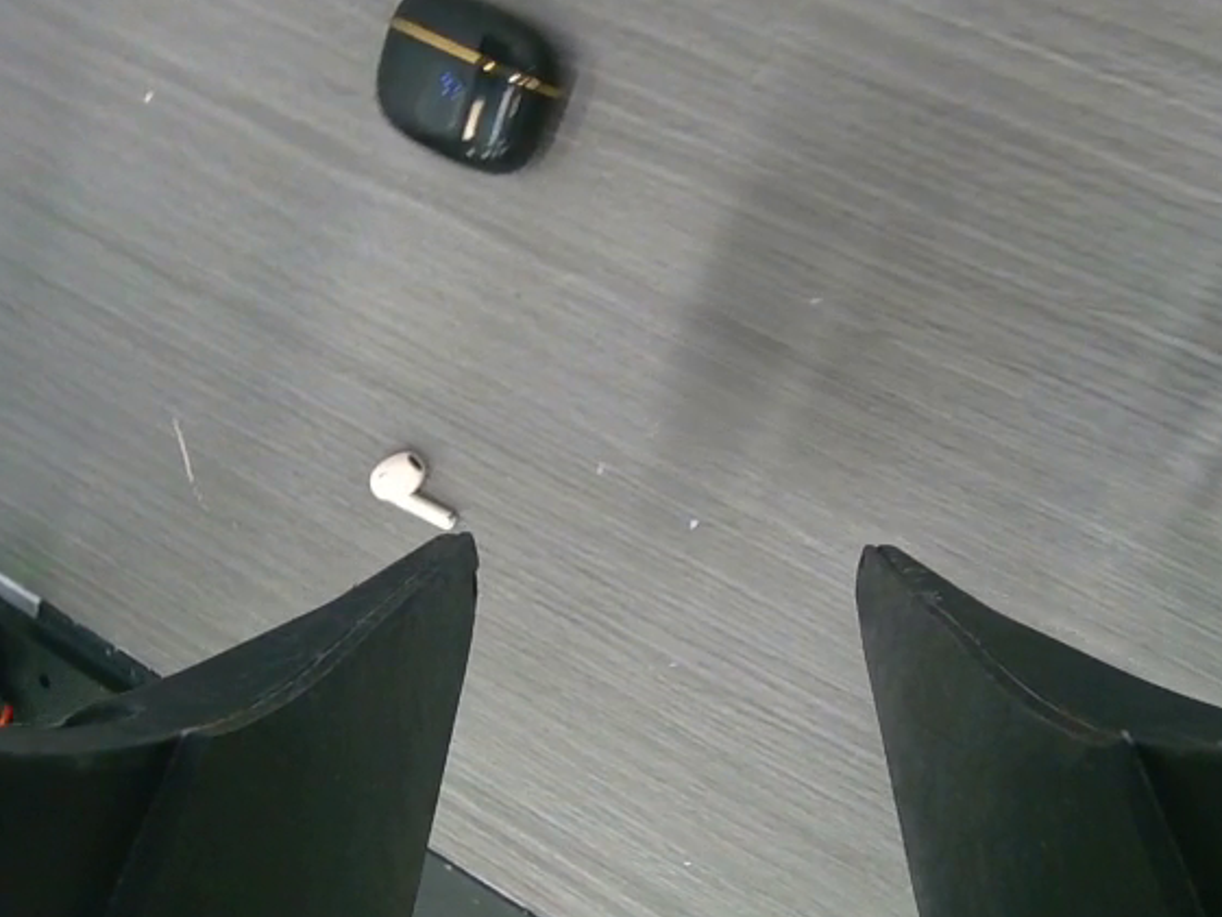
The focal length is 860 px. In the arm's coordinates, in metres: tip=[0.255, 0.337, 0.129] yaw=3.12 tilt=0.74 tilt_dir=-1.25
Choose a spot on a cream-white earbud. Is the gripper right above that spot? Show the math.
Cream-white earbud: pixel (397, 480)
Where the gripper would land: (780, 450)
Offset right in the picture: about -0.126 m
Offset up in the picture: about -0.016 m
Picture right, in the arm's axes = (cos(yaw), sin(yaw)) = (cos(3.12), sin(3.12)) = (-1.000, 0.022)
Picture up, in the arm's axes = (-sin(yaw), cos(yaw)) = (-0.022, -1.000)
Move = offset right * picture right + offset up * picture up = -0.126 * (-1.000, 0.022) + (-0.016) * (-0.022, -1.000) = (0.126, 0.013) m
Target = tip + move = (0.255, 0.337) + (0.126, 0.013) = (0.381, 0.350) m
Length of the move = sqrt(0.126^2 + 0.013^2) = 0.127 m
Lined up (within 0.02 m)? 0.127 >= 0.02, so no
